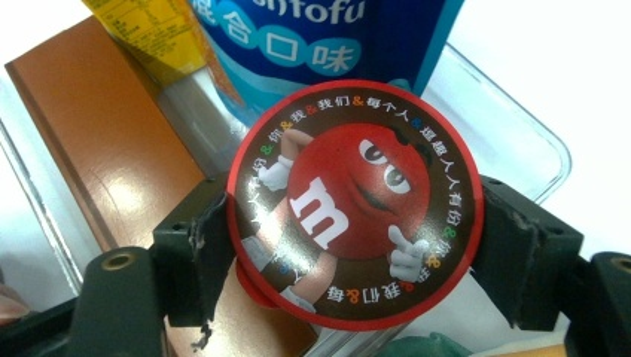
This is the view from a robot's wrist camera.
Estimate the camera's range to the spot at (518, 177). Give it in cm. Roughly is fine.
approx. 18 cm

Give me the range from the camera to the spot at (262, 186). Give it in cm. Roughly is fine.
approx. 9 cm

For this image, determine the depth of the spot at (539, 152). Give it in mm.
approx. 189 mm

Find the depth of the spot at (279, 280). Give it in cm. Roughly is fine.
approx. 8 cm

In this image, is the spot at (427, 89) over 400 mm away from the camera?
no

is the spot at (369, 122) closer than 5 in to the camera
yes

